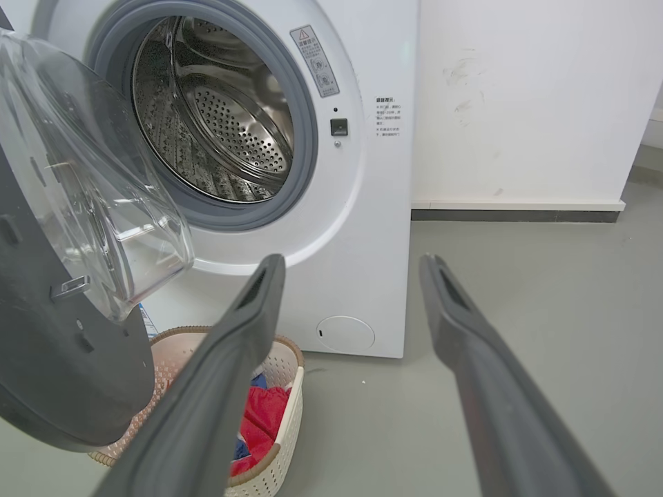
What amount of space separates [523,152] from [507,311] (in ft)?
1.635

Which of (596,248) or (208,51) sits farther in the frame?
(596,248)

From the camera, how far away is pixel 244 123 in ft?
2.859

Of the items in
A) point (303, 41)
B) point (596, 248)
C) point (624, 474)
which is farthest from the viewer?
point (596, 248)

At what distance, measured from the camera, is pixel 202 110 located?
2.859ft

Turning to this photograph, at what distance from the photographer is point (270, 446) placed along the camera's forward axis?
0.491 meters

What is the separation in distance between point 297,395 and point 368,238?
25.4cm

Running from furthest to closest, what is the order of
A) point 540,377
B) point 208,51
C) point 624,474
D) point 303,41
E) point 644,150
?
point 644,150, point 208,51, point 540,377, point 624,474, point 303,41

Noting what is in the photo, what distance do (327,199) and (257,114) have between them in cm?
45.7

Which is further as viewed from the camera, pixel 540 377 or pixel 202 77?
pixel 202 77

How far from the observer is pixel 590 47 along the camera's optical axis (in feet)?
2.641

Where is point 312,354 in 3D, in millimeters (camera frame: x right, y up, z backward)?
(-42, -231, -746)

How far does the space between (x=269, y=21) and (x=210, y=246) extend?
0.371 meters

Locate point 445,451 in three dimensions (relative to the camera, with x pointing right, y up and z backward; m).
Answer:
(0.190, -0.340, -0.557)

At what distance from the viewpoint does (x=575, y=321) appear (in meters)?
0.746

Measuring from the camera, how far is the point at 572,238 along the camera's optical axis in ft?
3.270

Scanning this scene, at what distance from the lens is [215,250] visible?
61.7cm

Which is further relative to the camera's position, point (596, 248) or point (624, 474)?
point (596, 248)

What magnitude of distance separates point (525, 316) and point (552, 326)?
0.195ft

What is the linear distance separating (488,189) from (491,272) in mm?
299

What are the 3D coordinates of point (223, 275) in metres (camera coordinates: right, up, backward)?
(-0.197, -0.049, -0.626)

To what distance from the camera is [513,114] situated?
92.5 cm

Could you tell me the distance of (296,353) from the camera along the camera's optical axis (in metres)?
0.570
